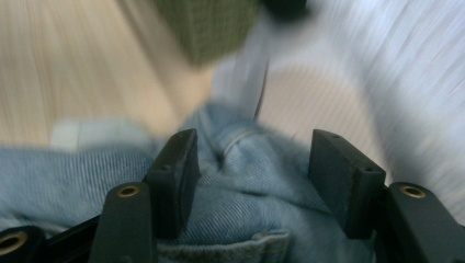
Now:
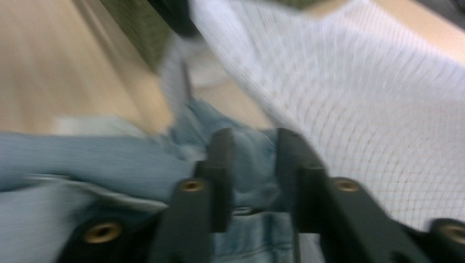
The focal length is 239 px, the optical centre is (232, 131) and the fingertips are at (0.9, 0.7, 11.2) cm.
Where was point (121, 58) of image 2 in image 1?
[158, 51]
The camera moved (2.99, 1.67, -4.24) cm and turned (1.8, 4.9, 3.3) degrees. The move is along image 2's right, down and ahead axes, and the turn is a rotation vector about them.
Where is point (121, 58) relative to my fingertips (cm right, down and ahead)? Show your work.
Match in image 1: (158, 51)
Lens distortion: small
With the camera's turn undone = (158, 51) rotated by (-1.8, -4.9, -3.3) degrees = (131, 62)
Shift in x = 131 − 121 = 10 px
Pixels from centre = 131 − 232 = -101 px
Depth = (focal length × move right − pixels from centre × move ahead) ÷ shift = (239 × 2.99 − (-101) × (-4.24)) ÷ 10 = (714.61 − 428.24) ÷ 10 = 286.37 ÷ 10 = 28.6 cm
Right of the camera = (x − centre x) × depth ÷ focal length = (121 − 232) × 28.6 ÷ 239 = -13.3 cm
Down from the camera = (y − centre y) × depth ÷ focal length = (58 − 131) × 28.6 ÷ 239 = -8.7 cm
From the fingertips = (right, down, depth) − fingertips = (-13.3, -8.7, 28.6) − (0.9, 0.7, 11.2) = (-14.2, -9.4, 17.4) cm
If I closed now, would that point be between the fingertips? no
